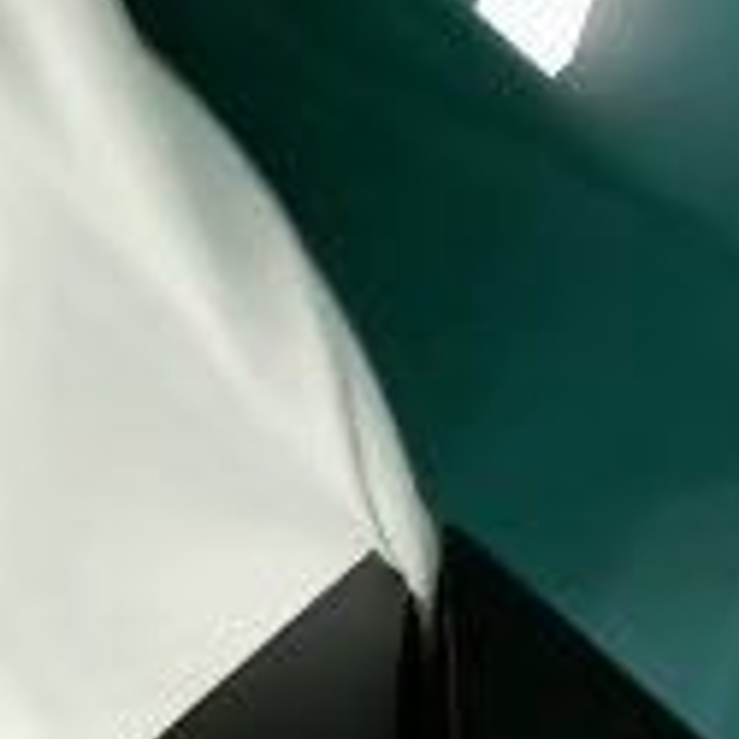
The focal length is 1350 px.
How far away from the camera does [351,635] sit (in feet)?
0.438

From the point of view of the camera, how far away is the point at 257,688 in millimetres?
121

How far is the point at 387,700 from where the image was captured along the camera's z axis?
0.120 metres

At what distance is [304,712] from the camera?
117 mm

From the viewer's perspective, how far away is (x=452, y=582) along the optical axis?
0.485ft

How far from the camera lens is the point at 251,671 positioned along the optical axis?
0.125m

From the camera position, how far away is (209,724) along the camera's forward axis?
0.376 feet
